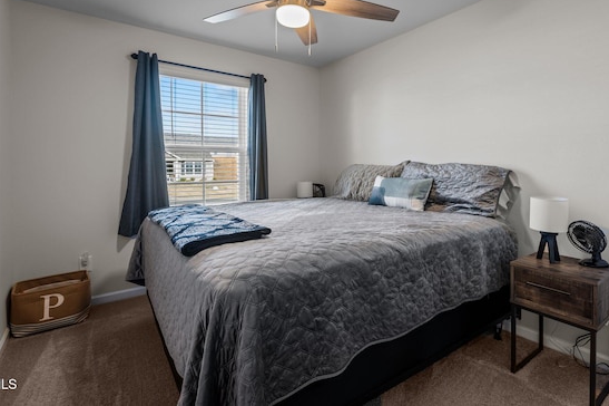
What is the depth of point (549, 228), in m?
1.784
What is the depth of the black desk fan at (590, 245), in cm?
175.0
